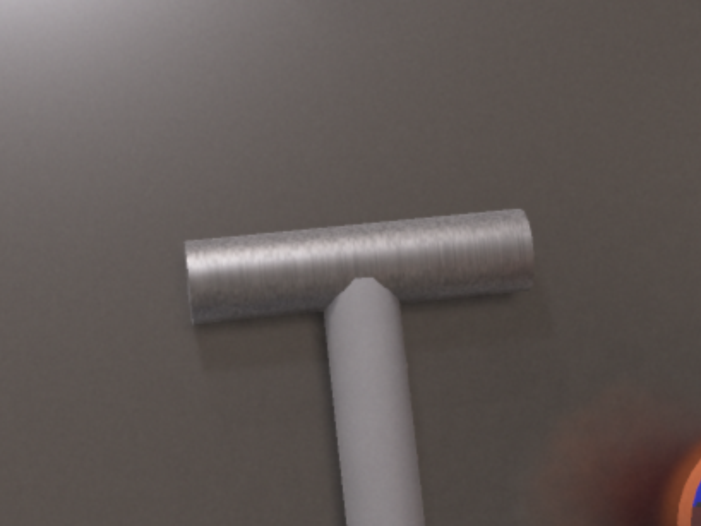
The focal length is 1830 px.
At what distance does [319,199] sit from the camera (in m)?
0.61

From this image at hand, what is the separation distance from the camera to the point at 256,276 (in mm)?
576

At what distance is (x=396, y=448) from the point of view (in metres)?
0.58

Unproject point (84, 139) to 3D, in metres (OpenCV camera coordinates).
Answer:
(-0.088, -0.041, 0.602)

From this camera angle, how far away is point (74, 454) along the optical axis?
1.935ft

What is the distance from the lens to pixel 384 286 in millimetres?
583

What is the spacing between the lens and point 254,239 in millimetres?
584

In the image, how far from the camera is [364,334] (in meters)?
0.58

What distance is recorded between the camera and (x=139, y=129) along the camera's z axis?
23.78 inches

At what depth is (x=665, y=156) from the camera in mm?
623
